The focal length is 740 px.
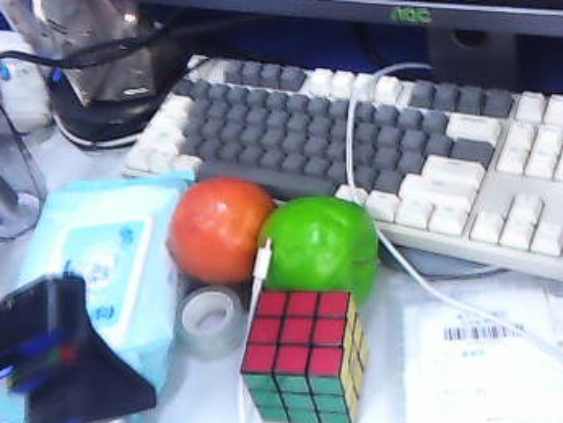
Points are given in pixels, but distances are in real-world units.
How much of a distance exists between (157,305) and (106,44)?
236 millimetres

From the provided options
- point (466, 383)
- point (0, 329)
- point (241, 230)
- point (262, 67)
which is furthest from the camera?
point (262, 67)

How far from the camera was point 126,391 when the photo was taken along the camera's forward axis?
32.9 centimetres

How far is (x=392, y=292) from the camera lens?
499 millimetres

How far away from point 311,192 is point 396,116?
0.09m

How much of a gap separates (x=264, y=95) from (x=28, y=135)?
253 mm

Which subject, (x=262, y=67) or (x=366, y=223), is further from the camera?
(x=262, y=67)

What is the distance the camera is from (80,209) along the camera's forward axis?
56.6 centimetres

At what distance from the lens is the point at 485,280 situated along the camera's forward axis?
0.48m

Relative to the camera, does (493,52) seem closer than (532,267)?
No

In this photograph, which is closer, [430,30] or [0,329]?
[0,329]

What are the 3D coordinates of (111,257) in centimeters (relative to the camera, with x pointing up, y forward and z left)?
(-3.2, 52.2, 11.8)

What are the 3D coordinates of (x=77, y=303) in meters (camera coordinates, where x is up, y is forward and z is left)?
(-0.036, 0.295, 0.080)

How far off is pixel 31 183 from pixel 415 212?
1.118ft

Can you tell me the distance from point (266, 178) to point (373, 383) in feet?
0.57

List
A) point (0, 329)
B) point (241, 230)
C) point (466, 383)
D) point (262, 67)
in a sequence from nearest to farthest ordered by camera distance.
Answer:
point (0, 329) → point (466, 383) → point (241, 230) → point (262, 67)

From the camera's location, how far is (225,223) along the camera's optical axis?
490 mm

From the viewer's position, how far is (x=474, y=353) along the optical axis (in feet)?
1.46

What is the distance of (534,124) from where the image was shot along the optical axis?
20.11 inches

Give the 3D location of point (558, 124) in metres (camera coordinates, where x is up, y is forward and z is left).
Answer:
(0.060, 0.502, -0.191)

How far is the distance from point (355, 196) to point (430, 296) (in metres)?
0.09

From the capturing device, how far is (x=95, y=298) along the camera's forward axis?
501 mm

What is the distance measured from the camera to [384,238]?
50.1cm
